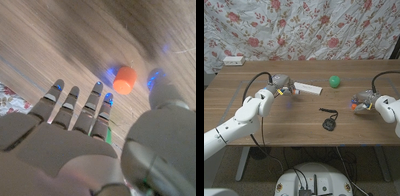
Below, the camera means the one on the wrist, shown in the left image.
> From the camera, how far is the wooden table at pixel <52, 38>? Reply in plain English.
The distance from the camera to the wooden table at pixel <52, 38> is 0.190 meters.
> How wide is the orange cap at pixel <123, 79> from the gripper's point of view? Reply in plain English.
A gripper closing on the orange cap at pixel <123, 79> needs an opening of about 0.025 meters.
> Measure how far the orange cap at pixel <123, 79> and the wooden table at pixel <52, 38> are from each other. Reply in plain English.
The distance of the orange cap at pixel <123, 79> from the wooden table at pixel <52, 38> is about 0.127 meters.
